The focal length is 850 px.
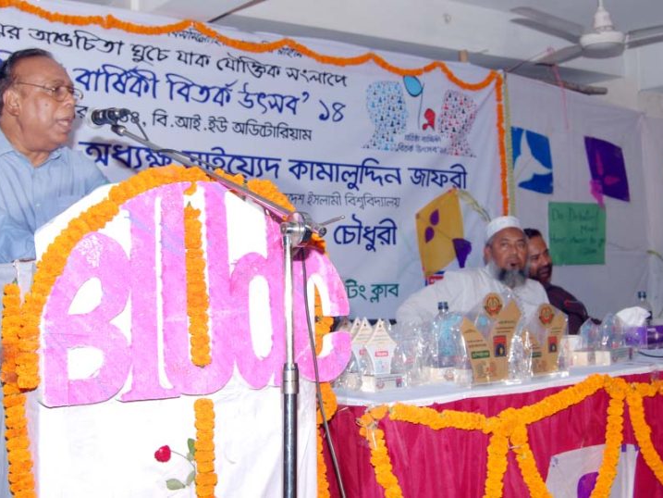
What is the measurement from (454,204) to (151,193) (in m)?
3.90

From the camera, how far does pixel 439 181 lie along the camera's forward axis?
229 inches

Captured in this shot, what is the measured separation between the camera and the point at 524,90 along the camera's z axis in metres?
6.52

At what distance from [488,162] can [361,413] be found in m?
3.83

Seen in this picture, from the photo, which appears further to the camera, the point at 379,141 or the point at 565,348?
the point at 379,141

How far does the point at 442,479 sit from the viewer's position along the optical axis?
8.91 feet

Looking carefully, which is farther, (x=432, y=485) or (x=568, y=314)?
(x=568, y=314)

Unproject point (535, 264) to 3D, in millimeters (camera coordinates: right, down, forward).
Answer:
(1407, 105, 5866)

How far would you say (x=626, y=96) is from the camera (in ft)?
25.9

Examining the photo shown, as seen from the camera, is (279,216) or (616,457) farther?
(616,457)

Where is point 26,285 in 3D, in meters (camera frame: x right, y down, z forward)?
(-0.74, 0.09, 2.06)

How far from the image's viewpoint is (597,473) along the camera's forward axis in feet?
10.4

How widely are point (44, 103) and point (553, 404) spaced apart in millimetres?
1958

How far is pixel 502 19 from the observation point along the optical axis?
658cm

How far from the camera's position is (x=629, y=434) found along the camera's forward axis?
3280 millimetres

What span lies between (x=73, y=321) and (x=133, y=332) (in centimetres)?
16

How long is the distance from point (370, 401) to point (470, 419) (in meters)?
0.37

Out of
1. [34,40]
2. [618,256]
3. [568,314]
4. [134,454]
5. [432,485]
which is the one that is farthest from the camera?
[618,256]

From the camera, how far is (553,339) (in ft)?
10.5

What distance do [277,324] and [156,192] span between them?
501 millimetres

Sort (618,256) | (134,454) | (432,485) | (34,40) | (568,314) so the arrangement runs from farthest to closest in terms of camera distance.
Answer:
(618,256) > (568,314) > (34,40) > (432,485) > (134,454)

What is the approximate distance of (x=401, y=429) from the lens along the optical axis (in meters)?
2.61

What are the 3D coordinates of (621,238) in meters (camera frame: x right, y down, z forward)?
(2.54, -0.09, 7.44)
